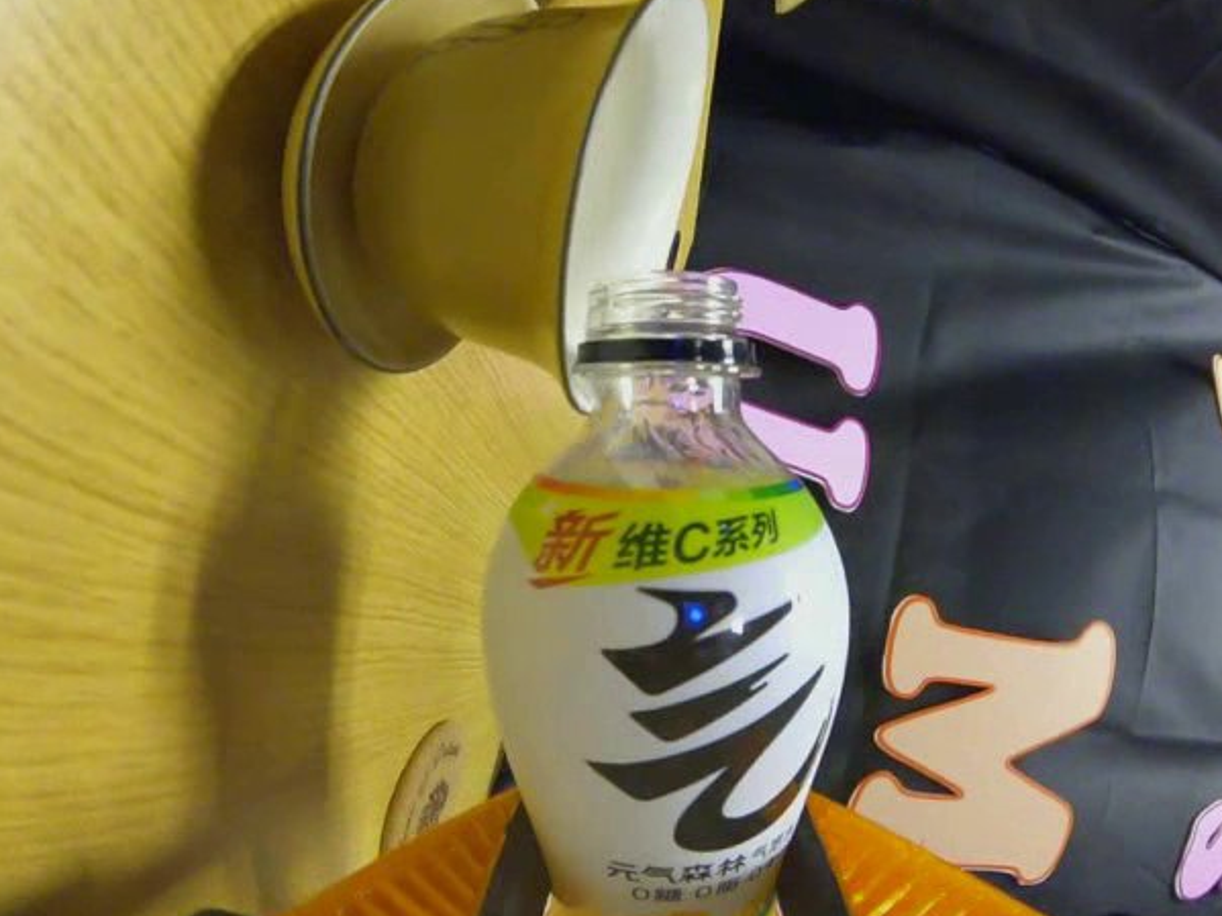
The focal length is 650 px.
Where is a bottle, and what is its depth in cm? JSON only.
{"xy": [662, 570], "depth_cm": 7.6}
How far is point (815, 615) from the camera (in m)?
0.084
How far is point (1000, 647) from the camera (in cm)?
54.6
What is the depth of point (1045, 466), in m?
0.630
